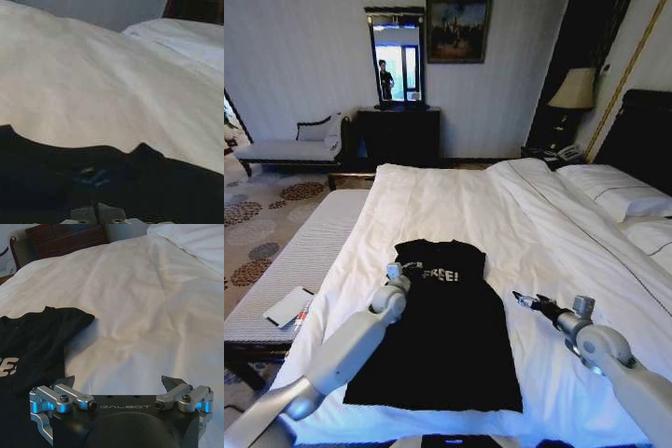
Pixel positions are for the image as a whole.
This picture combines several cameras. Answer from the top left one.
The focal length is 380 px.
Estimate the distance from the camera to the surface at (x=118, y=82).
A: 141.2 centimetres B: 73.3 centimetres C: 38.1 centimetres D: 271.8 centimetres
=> B
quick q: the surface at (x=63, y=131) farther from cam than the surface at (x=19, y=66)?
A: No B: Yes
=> A
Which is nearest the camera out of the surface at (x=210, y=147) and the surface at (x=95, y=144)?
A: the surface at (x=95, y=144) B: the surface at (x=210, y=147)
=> A
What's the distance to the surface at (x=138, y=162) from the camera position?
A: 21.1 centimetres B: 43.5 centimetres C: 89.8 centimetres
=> B
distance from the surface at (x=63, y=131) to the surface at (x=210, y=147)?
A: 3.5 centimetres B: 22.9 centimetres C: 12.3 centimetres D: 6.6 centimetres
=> B
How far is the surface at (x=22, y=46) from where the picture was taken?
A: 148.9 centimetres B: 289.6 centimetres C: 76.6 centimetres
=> C
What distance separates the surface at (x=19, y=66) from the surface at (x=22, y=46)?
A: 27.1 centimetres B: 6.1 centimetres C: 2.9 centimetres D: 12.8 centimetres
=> D
